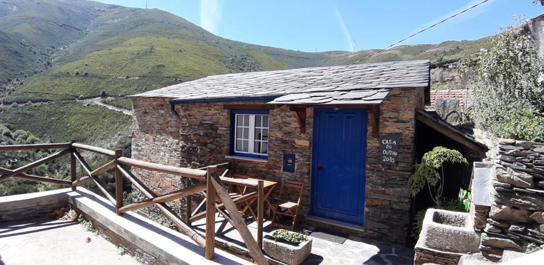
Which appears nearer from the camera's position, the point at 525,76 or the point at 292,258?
the point at 292,258

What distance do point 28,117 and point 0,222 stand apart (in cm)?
3432

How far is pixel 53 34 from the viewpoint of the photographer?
68.2 m

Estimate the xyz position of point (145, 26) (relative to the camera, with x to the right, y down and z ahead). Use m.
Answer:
(-33.48, -28.13, 76.88)

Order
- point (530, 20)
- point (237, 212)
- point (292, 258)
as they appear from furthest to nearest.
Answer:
point (530, 20)
point (292, 258)
point (237, 212)

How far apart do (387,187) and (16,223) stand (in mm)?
6559

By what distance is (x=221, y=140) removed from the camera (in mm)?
7742

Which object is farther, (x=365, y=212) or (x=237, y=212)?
(x=365, y=212)

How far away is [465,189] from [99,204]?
708 centimetres

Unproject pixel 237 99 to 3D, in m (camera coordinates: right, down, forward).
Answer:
(-0.83, -0.80, 7.06)

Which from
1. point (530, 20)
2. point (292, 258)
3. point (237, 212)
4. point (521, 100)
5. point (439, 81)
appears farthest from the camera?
point (439, 81)

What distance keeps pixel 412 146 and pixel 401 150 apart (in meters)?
0.20

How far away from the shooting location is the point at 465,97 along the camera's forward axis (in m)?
11.8

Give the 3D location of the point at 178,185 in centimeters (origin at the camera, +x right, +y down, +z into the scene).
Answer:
(-303, 174, 942)

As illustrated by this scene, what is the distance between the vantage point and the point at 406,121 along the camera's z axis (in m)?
5.32

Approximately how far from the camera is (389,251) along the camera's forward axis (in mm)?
5059

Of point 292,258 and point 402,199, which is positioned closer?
point 292,258

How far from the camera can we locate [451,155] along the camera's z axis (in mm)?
5129

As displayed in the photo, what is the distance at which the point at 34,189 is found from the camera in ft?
63.0

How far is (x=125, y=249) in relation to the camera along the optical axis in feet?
12.9

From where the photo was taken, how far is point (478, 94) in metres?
8.35

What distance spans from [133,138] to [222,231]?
9193 millimetres

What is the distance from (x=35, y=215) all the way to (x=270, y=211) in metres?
4.41
